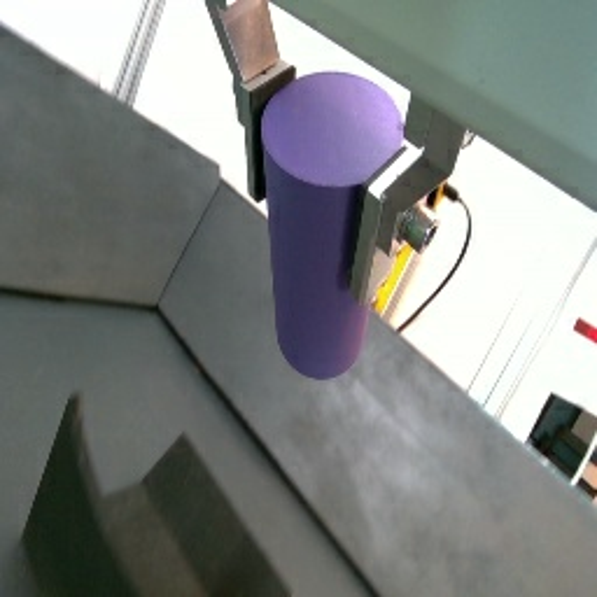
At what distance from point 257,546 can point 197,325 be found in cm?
26.7

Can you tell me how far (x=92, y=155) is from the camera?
0.429m

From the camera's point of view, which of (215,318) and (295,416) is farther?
(215,318)

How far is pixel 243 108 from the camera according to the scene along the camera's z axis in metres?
0.130

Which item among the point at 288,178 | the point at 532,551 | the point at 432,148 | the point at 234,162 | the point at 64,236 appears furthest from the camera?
the point at 234,162

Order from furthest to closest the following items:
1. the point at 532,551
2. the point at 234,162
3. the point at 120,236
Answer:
the point at 234,162, the point at 120,236, the point at 532,551

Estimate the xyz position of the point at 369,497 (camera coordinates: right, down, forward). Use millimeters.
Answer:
(78, 148, 363)

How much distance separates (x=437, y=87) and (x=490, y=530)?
0.375 m

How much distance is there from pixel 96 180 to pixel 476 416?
19.11 inches

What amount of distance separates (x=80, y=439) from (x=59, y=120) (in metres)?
0.331

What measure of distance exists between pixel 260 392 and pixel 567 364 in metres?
0.377

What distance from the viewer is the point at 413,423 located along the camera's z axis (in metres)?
0.404

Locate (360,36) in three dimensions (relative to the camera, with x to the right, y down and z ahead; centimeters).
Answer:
(1.6, -4.6, 8.4)

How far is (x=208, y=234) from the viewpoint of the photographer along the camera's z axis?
553 mm

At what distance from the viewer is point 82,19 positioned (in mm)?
870

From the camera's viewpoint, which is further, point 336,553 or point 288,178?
point 336,553

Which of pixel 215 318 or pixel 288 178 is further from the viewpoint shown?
pixel 215 318

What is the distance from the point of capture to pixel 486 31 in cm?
6.6

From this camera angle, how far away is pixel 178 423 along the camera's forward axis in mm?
355

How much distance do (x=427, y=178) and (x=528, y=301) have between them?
1.509ft

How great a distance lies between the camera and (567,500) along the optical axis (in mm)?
362

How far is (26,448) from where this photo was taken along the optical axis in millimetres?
245

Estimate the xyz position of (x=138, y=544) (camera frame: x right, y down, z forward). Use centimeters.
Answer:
(-9.8, 11.7, 23.2)
